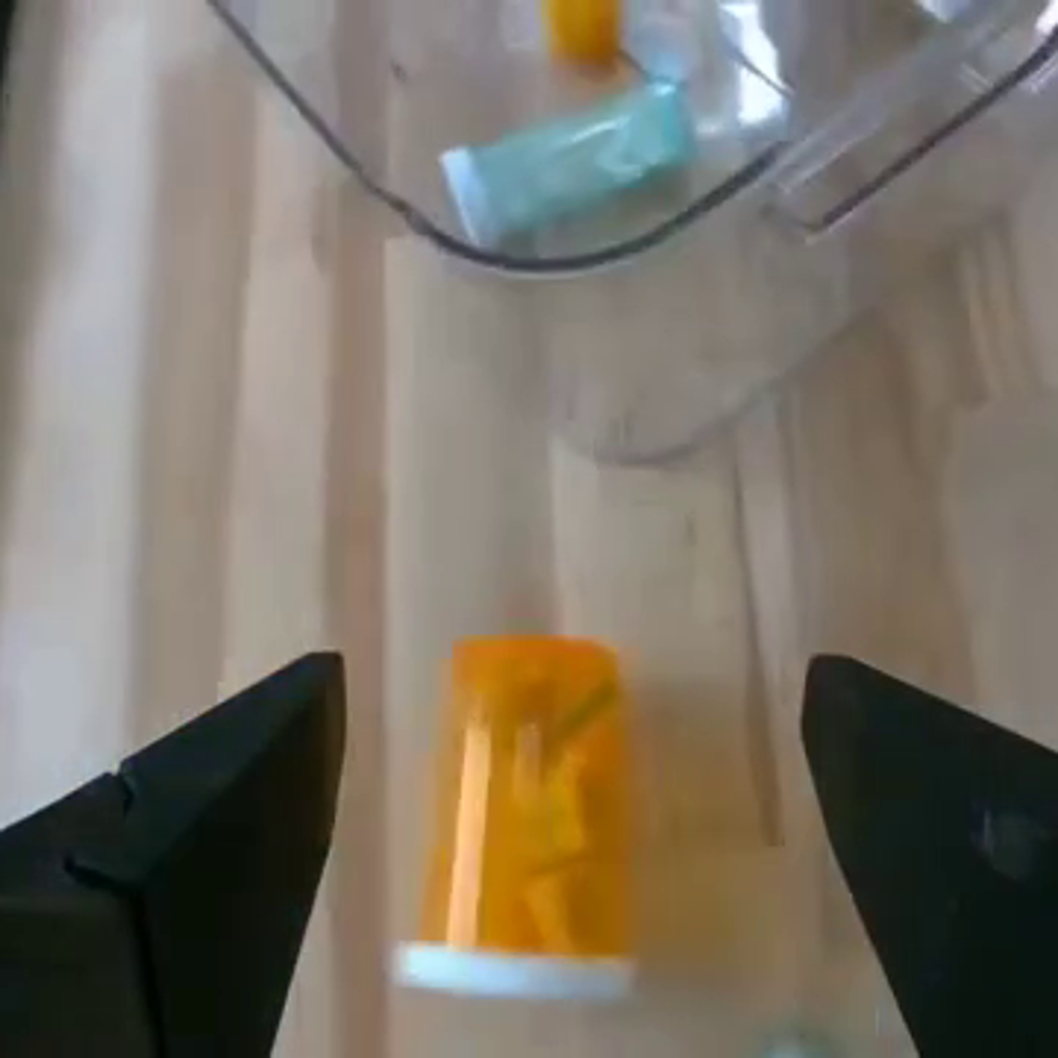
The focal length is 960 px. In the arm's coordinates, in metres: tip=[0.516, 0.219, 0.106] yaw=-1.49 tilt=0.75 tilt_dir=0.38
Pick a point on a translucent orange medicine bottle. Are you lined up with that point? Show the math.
Translucent orange medicine bottle: pixel (548, 797)
Going straight down, the gripper lands at: (685, 790)
Offset right in the picture: about -0.023 m
Offset up in the picture: about -0.003 m
Picture right, in the arm's axes = (cos(yaw), sin(yaw)) = (cos(-1.49), sin(-1.49)) = (0.081, -0.997)
Picture up, in the arm's axes = (-sin(yaw), cos(yaw)) = (0.997, 0.081)
Move = offset right * picture right + offset up * picture up = -0.023 * (0.081, -0.997) + (-0.003) * (0.997, 0.081) = (-0.005, 0.023) m
Goal = tip + move = (0.516, 0.219) + (-0.005, 0.023) = (0.511, 0.242) m
Length of the move = sqrt((-0.005)^2 + 0.023^2) = 0.024 m
Lined up (within 0.02 m)? 0.024 >= 0.02, so no
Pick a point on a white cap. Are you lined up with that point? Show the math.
White cap: pixel (548, 980)
Going straight down, the gripper lands at: (685, 790)
Offset right in the picture: about -0.024 m
Offset up in the picture: about -0.035 m
Picture right, in the arm's axes = (cos(yaw), sin(yaw)) = (cos(-1.49), sin(-1.49)) = (0.081, -0.997)
Picture up, in the arm's axes = (-sin(yaw), cos(yaw)) = (0.997, 0.081)
Move = offset right * picture right + offset up * picture up = -0.024 * (0.081, -0.997) + (-0.035) * (0.997, 0.081) = (-0.037, 0.021) m
Goal = tip + move = (0.516, 0.219) + (-0.037, 0.021) = (0.479, 0.240) m
Length of the move = sqrt((-0.037)^2 + 0.021^2) = 0.043 m
Lined up (within 0.02 m)? 0.043 >= 0.02, so no
